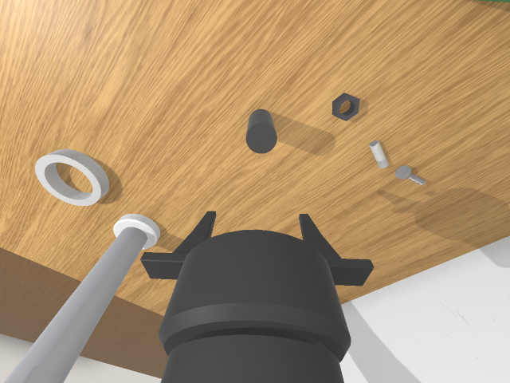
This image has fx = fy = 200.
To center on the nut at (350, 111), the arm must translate right.
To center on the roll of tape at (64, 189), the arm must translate left.
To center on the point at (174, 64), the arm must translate left.
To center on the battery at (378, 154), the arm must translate right.
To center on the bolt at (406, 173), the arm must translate right.
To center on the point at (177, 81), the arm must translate left.
